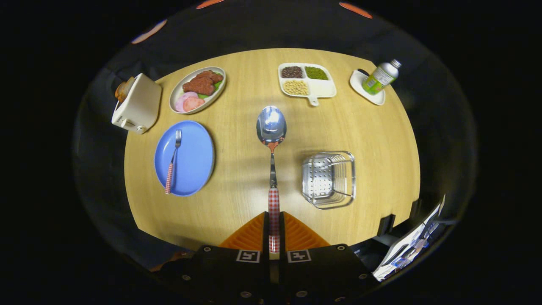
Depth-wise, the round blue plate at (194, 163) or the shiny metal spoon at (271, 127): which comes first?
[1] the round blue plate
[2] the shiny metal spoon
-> 2
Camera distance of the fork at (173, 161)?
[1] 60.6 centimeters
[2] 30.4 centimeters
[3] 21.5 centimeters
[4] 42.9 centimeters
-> 2
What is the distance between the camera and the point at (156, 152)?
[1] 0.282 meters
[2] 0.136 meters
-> 1
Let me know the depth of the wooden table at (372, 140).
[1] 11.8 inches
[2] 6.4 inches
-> 1
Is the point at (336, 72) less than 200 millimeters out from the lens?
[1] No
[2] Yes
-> 1
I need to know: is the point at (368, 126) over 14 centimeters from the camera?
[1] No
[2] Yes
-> 2
